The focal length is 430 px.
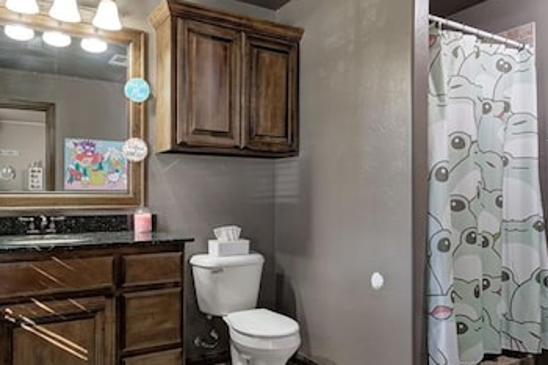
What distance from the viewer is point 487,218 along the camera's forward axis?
2566mm

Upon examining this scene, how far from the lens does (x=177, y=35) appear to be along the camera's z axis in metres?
2.32

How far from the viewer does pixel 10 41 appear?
2065 mm

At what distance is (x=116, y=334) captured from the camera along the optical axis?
5.77ft

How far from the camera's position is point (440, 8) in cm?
315

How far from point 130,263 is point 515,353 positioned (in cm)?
235

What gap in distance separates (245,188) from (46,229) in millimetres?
1276

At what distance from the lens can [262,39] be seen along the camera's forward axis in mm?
2640

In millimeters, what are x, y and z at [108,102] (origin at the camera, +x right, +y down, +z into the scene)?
(-955, -455, 2338)

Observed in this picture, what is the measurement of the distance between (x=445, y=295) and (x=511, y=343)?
0.83 meters

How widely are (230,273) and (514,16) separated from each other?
2.33 metres

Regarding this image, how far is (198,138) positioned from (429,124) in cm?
119

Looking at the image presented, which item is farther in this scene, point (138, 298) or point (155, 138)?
point (155, 138)

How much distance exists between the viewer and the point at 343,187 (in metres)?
2.47

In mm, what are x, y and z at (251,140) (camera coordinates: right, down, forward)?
(-158, -247, 2568)

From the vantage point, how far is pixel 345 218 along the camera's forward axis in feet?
8.07

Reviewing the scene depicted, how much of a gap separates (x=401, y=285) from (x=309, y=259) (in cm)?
68

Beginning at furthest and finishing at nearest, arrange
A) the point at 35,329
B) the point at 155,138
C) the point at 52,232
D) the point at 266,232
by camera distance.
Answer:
the point at 266,232 → the point at 155,138 → the point at 52,232 → the point at 35,329

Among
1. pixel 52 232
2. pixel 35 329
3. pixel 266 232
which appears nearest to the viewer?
pixel 35 329

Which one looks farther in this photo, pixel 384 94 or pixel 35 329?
pixel 384 94

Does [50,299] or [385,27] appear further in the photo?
[385,27]

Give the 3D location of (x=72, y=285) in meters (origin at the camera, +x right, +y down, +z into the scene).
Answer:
(-0.85, 0.43, 1.66)

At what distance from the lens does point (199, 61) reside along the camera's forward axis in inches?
94.1
